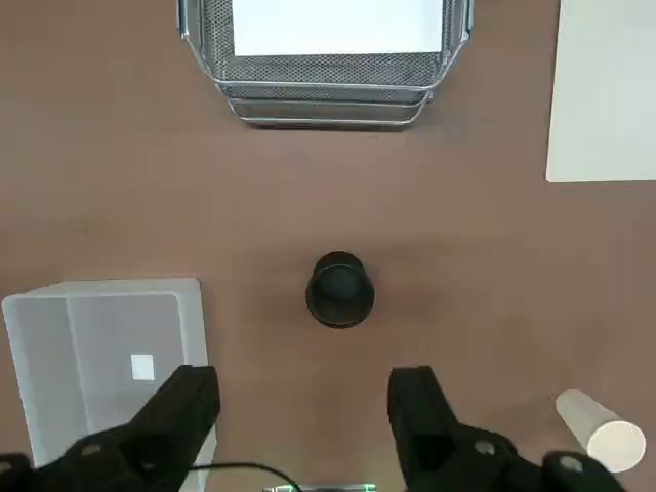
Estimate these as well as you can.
<question>Find the distance between the point at (285, 302) and the camera.</question>
<answer>62.8 cm</answer>
<question>Guess how far the point at (626, 472) is from the lens.</question>
<answer>68.7 cm</answer>
<question>Checking: how far is the point at (158, 384) from my camera right now?</question>
<answer>65.5 cm</answer>
<question>How far off is the point at (29, 117) from the point at (53, 206)?</question>
<answer>13.2 cm</answer>
<question>Looking at this photo, what's the depth of the point at (29, 117)?</question>
<answer>57.6 cm</answer>
<question>i need the depth for the point at (53, 206)</question>
<answer>60.2 cm</answer>
<question>Now find how far the point at (82, 149) is from the point at (626, 472).</question>
<answer>103.9 cm</answer>
